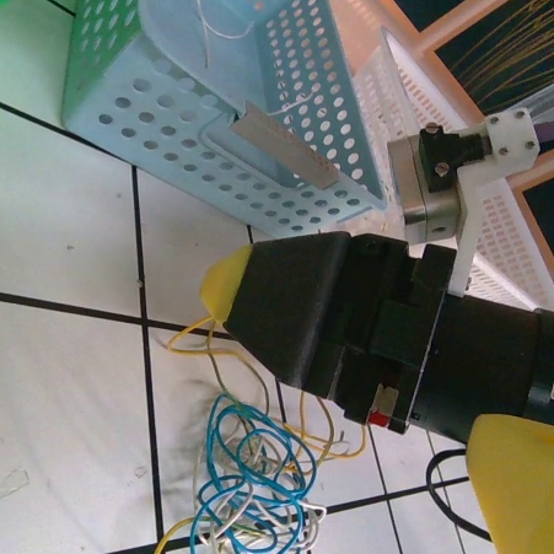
When the white basket located at (398, 96) is moved to the blue basket located at (161, 80), does it go right or left in the photo?
[1] left [2] right
[1]
i need to know: does the white basket located at (398, 96) go farther from the camera or closer to the camera when it's moved to the blue basket located at (161, 80)?
[1] closer [2] farther
[1]
